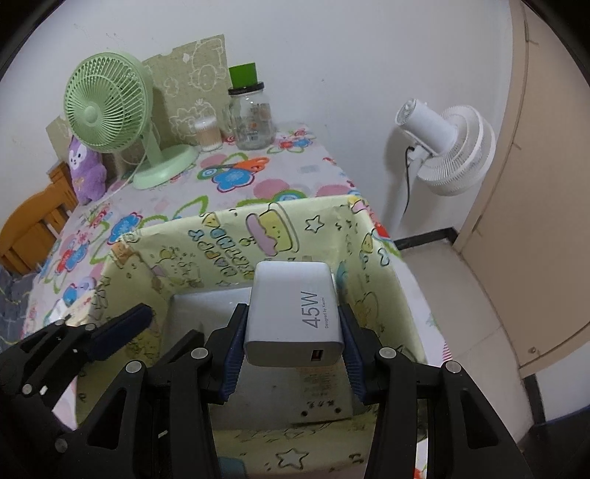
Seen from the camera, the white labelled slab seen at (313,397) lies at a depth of 0.142 metres.
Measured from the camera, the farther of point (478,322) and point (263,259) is point (478,322).
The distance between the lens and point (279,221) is 0.156 metres.
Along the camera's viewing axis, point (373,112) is 0.540 metres out.
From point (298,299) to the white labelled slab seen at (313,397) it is 0.089 metres.
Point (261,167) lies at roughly 0.381 metres from the camera.
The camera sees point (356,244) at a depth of 0.146 metres.
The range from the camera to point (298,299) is 0.111 metres.
